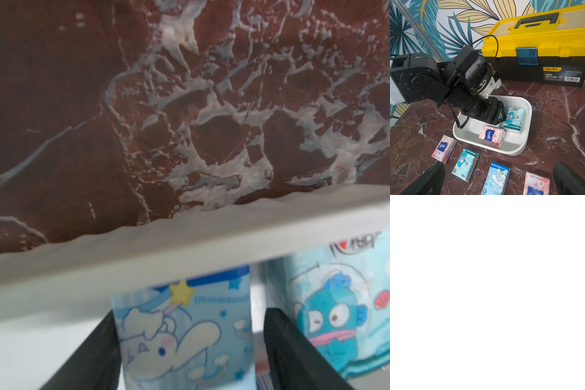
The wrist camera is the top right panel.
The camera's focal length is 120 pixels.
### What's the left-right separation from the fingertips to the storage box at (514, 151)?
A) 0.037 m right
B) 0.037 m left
A) 0.037 m right

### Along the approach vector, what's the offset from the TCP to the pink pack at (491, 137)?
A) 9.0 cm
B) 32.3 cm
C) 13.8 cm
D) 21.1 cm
D) 21.1 cm

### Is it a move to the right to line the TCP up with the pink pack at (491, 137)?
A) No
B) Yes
A) No

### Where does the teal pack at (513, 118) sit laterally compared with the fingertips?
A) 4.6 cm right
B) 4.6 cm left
A) 4.6 cm right

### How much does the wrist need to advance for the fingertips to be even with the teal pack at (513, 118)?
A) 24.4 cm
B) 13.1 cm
A) 24.4 cm

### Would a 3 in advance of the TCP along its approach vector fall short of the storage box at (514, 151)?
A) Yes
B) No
A) Yes

